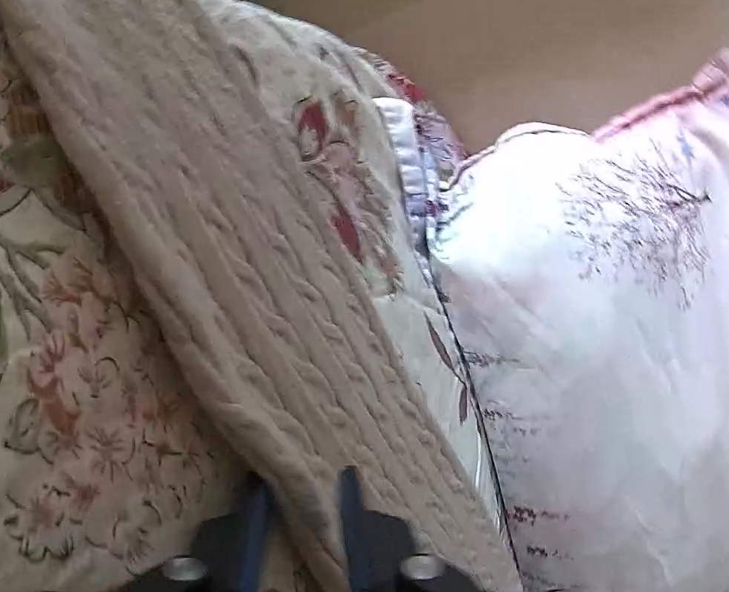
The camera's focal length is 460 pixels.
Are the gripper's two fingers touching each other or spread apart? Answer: The two fingers are spread apart, with a gap between them.
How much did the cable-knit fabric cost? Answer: The photo doesn't show a price, so I can't tell what it cost.
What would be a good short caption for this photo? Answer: Gripper over cable-knit fabric and floral bedding
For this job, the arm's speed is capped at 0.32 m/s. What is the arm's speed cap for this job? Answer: The arm's speed is capped at 0.32 m/s.
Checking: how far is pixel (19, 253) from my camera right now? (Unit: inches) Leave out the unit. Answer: 2.7
